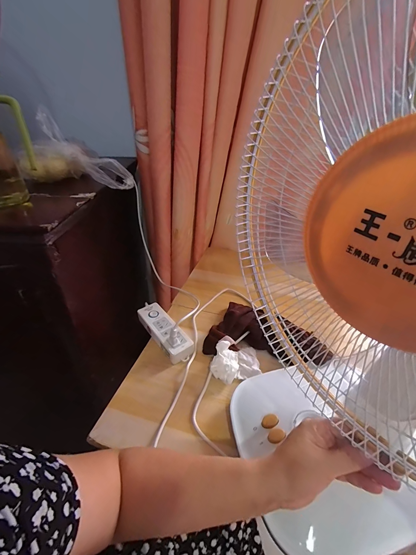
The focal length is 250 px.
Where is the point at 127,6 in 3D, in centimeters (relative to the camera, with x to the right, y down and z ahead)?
(-16.6, -55.6, 51.5)

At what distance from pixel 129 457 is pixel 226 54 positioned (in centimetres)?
82.3

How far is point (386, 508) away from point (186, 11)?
0.900 meters

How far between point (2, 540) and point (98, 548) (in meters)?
0.166

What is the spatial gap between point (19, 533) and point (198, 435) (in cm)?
28.4

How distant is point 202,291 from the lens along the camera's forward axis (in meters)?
0.764

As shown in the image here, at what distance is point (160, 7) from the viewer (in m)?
0.493

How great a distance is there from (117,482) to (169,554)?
0.141m

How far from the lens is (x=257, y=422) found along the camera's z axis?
0.386 meters

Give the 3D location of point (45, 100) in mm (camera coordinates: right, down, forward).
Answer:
(-449, -489, 693)

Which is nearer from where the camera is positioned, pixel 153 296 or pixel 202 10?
pixel 202 10

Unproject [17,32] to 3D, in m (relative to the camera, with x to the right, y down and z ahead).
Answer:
(-0.381, -0.489, 0.501)

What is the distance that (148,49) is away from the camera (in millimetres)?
519

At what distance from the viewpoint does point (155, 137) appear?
1.983 feet

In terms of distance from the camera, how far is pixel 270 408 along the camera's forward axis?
0.399 metres

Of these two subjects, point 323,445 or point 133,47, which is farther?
point 133,47

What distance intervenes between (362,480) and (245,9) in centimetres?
88.0

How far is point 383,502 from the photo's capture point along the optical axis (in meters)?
0.318

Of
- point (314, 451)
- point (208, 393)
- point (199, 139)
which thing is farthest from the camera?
point (199, 139)

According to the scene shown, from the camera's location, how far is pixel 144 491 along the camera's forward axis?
28.4 centimetres

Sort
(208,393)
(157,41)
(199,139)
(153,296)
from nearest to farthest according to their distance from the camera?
1. (208,393)
2. (157,41)
3. (199,139)
4. (153,296)

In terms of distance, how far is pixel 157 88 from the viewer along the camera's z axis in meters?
0.557

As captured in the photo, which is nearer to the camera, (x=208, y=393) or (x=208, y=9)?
(x=208, y=393)
